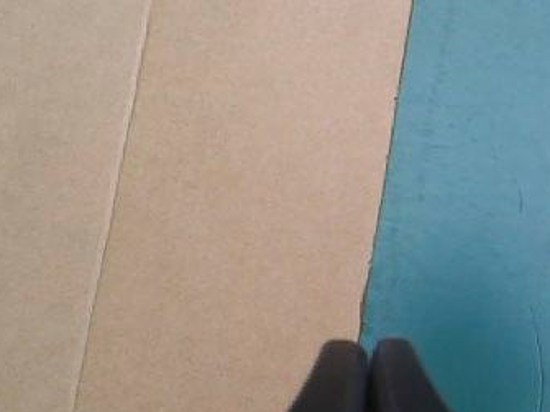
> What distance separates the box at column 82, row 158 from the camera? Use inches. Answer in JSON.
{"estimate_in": 12.4}
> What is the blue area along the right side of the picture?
A flat, scuffed blue surface
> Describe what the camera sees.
A flat piece of brown cardboard with a crease running down it fills the left and middle of the view. To its right is a scuffed blue surface, and two dark gripper fingertips show at the bottom.
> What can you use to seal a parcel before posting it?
Packing tape
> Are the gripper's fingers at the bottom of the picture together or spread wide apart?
Together
